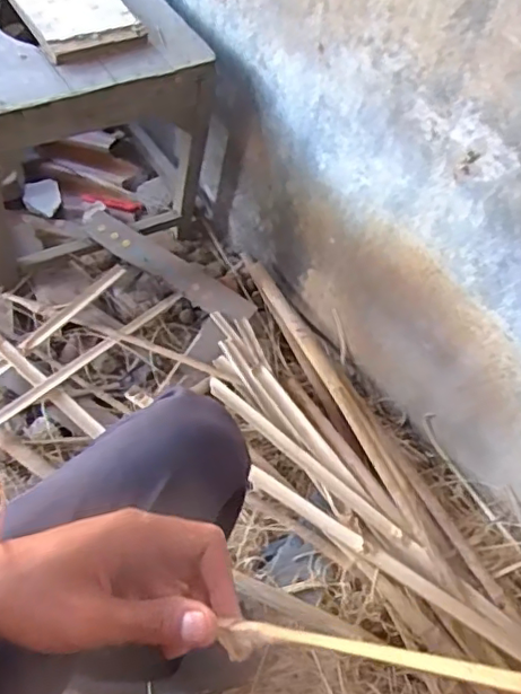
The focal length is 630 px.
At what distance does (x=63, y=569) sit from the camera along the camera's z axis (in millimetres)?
322

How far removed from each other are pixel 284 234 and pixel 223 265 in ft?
0.61

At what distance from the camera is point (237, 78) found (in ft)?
3.37

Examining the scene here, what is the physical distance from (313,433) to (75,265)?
0.57 meters

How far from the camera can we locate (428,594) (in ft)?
2.95

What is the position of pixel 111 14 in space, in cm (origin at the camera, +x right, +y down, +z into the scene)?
(-24.0, -53.3, 98.8)

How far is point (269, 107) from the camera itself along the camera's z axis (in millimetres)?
1035

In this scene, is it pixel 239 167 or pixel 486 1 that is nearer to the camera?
pixel 486 1

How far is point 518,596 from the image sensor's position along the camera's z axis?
94.9 cm

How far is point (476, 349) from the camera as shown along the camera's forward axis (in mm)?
910

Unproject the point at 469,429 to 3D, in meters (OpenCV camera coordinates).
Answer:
(0.318, 0.126, 1.004)

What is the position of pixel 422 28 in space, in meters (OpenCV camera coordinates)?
(0.185, -0.369, 0.739)

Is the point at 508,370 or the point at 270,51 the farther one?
the point at 270,51

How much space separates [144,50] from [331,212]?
0.39 meters

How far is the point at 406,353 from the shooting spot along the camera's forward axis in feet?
3.40

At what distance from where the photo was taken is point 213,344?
1154 millimetres

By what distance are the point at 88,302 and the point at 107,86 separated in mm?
369

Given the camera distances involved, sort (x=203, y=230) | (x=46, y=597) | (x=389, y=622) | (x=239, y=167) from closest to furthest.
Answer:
1. (x=46, y=597)
2. (x=389, y=622)
3. (x=239, y=167)
4. (x=203, y=230)

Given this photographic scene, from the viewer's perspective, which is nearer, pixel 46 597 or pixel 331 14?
pixel 46 597

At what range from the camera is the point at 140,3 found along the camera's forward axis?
103.9 cm

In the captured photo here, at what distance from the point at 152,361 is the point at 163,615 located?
2.661ft

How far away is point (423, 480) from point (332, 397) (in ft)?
0.63

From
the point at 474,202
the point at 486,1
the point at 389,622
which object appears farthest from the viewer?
the point at 389,622
